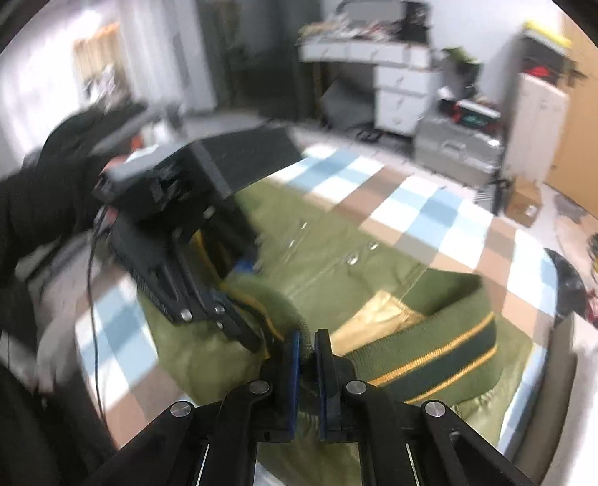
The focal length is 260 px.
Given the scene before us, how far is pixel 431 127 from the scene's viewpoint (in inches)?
44.73

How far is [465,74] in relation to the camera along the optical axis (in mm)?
1146

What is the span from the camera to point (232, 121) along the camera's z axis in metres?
2.412

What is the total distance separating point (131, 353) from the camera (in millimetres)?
254

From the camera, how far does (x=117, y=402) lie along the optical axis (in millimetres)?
208

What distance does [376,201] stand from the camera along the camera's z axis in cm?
44.2

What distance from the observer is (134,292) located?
324 millimetres

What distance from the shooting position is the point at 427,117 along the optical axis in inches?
44.76

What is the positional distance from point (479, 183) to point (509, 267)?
1087mm

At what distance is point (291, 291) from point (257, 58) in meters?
2.318

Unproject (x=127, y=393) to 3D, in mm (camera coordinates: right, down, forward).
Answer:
(-205, 172, 217)

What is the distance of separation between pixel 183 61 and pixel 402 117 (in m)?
2.631

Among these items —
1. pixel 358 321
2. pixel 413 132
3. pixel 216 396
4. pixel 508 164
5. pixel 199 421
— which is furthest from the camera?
pixel 413 132

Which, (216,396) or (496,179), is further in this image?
(496,179)

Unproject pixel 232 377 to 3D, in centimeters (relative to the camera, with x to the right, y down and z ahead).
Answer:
(-6.6, 13.0, 22.3)

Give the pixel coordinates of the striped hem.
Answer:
(437,357)

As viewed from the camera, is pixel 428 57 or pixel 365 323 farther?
pixel 428 57

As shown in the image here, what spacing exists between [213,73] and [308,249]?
2.902 m
